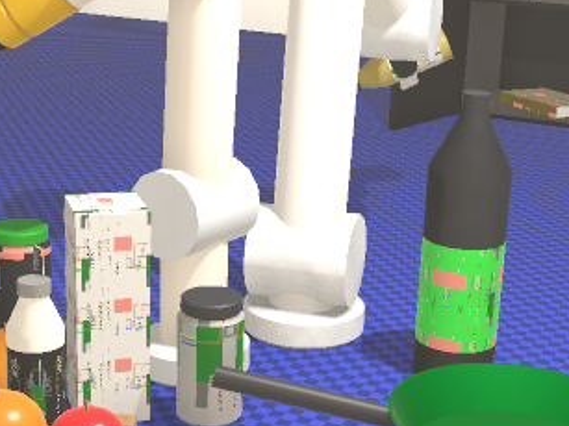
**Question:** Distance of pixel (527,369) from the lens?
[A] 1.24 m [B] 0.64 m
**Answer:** [A] 1.24 m

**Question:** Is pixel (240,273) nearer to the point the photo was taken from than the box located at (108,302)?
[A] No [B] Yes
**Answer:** [A] No

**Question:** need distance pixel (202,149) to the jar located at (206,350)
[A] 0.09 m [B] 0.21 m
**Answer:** [B] 0.21 m

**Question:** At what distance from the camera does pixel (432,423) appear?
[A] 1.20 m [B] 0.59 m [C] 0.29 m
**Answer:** [A] 1.20 m

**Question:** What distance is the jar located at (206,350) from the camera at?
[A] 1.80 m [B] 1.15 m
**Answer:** [B] 1.15 m

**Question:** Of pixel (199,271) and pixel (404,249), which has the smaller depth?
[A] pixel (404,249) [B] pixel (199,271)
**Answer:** [B] pixel (199,271)

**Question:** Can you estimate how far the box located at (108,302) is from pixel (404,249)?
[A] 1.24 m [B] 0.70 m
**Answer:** [B] 0.70 m

